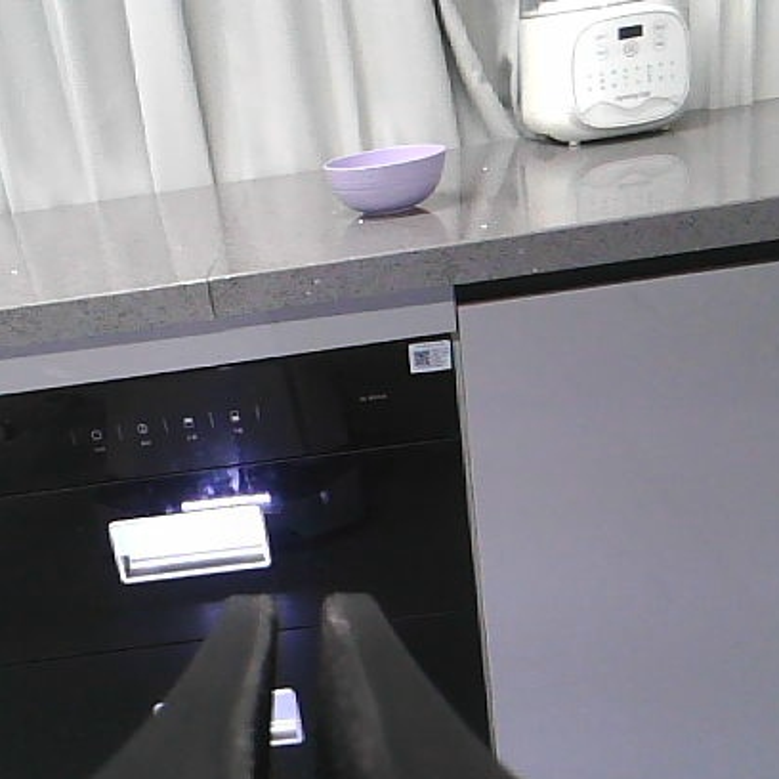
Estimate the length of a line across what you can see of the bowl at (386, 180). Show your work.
Physical size ≈ 11.5 cm
Opposite edges: (334, 191), (442, 169)
Size in the image = √((442 − 334)² + (191 − 169)²) = 110 px
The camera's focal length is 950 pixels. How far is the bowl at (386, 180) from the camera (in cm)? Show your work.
Distance from the camera = focal length × physical size ÷ size in the image = 950 × 11.5 ÷ 110 = 99.3 cm
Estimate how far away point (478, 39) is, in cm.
140.3
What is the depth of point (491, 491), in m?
0.968
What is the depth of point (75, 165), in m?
1.474
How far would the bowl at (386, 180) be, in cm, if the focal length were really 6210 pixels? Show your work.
Distance from the camera = focal length × physical size ÷ size in the image = 6210 × 11.5 ÷ 110 = 649.2 cm
